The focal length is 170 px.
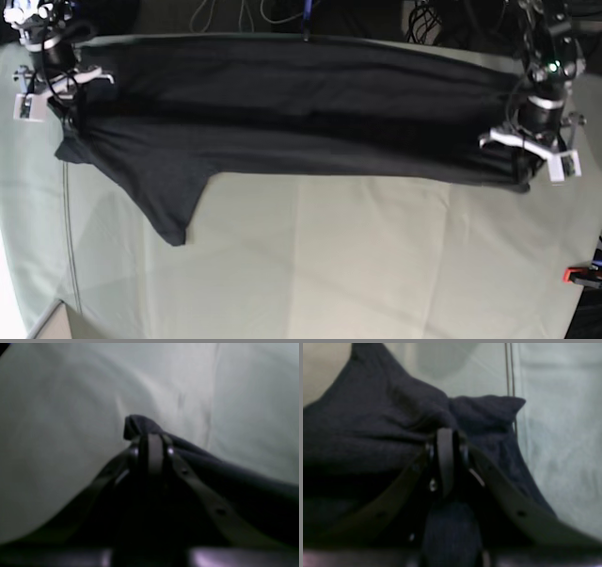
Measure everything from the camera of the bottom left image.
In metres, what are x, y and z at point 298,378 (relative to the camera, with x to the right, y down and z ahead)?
(0.244, -0.126, 0.278)

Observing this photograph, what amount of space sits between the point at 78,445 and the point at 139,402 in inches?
4.16

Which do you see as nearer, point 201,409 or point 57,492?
point 57,492

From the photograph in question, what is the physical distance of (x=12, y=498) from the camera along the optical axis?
0.629 ft

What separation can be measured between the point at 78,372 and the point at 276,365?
1.084ft

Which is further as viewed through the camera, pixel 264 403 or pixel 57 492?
pixel 264 403

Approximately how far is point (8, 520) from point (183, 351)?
0.349 meters

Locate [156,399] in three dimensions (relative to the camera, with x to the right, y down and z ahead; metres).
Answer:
(0.010, -0.083, 0.254)

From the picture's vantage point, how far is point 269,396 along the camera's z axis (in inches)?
10.35

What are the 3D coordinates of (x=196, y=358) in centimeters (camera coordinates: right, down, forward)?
(7.9, -16.3, 28.8)

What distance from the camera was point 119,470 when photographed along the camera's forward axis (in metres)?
0.090

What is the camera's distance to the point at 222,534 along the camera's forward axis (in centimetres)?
5.4

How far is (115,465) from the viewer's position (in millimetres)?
92

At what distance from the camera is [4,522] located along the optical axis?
0.596ft

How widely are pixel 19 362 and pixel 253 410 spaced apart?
379mm

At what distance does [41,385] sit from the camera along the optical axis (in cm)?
25.6

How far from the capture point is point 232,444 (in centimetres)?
22.9

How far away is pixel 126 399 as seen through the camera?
252 millimetres

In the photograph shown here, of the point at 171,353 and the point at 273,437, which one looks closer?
the point at 273,437

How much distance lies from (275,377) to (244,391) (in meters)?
0.066

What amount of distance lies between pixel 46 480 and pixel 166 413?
0.587ft
